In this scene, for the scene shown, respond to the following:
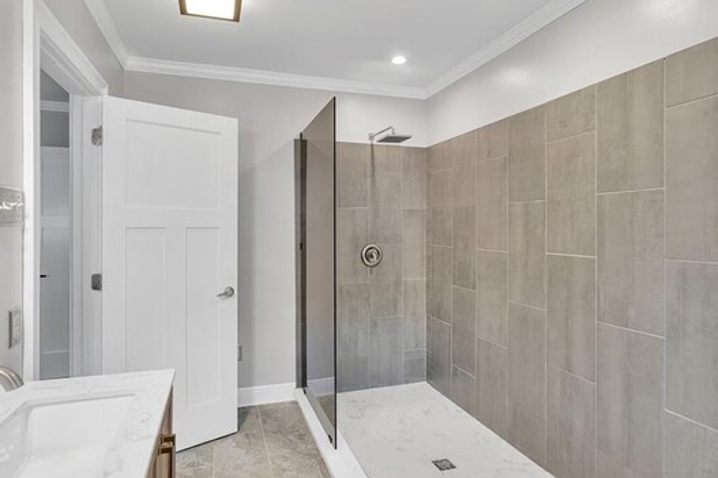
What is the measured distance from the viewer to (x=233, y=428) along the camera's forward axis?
263 centimetres

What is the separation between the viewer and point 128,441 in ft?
3.04

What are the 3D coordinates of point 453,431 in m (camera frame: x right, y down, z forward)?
(0.60, 1.24, 2.71)

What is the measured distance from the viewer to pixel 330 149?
7.93 ft

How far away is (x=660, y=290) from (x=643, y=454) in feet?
2.23

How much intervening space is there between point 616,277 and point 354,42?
195 centimetres

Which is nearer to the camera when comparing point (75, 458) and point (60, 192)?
point (75, 458)

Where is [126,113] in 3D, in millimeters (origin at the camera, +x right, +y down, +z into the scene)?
(-1274, -684, 2209)

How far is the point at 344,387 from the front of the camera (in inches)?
127

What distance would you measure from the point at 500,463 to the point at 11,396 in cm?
228

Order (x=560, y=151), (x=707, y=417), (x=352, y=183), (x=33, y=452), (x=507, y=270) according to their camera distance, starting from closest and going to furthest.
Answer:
(x=33, y=452) → (x=707, y=417) → (x=560, y=151) → (x=507, y=270) → (x=352, y=183)

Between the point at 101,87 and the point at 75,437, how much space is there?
179cm

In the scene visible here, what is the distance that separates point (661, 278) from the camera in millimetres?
1675

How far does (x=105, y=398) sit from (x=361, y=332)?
229 centimetres

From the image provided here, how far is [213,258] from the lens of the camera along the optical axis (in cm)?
254

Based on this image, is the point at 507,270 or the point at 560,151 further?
the point at 507,270

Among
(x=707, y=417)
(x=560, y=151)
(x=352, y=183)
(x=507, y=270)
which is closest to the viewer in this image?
(x=707, y=417)

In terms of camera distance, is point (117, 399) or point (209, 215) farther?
point (209, 215)

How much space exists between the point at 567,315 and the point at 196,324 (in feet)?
6.79

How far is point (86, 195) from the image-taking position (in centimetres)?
216

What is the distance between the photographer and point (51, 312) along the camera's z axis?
346 centimetres

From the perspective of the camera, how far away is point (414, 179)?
343 centimetres

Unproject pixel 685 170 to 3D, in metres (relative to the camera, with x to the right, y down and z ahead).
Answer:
(1.21, -0.25, 1.58)
